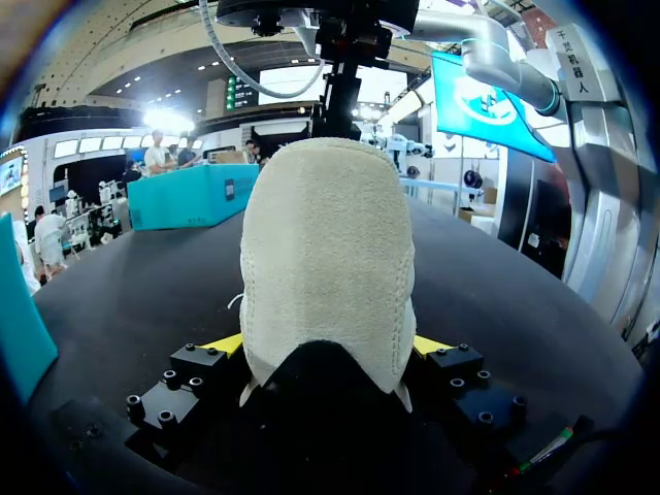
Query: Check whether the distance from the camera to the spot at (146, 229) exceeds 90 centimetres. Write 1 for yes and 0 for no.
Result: 0
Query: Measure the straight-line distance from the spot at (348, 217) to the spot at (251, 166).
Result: 69.0 centimetres.
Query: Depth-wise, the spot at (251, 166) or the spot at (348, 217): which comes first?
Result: The spot at (348, 217).
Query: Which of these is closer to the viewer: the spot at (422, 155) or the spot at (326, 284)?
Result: The spot at (326, 284).
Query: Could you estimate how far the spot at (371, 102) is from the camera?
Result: 473.4 centimetres.
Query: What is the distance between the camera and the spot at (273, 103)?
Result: 488.4 centimetres.
